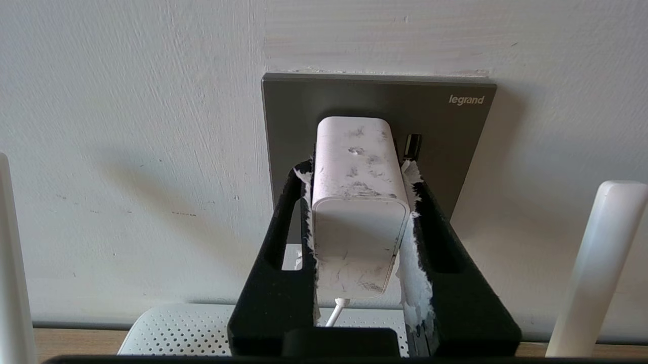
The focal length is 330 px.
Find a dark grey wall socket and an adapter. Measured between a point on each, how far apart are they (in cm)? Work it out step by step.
Dark grey wall socket: pixel (376, 100), depth ~ 13.4 cm
Adapter: pixel (354, 202), depth ~ 10.0 cm
Gap in the image plane ~ 4.1 cm
Depth gap = 13.4 - 10.0 = 3.4 cm
Straight-line distance = sqrt(gap in the image plane**2 + depth gap**2) = sqrt(4.1**2 + 3.4**2) = 5.3 cm
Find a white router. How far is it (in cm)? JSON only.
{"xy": [166, 330], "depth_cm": 21.2}
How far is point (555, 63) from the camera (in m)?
0.13
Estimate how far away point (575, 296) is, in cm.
12.9
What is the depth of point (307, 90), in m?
0.13
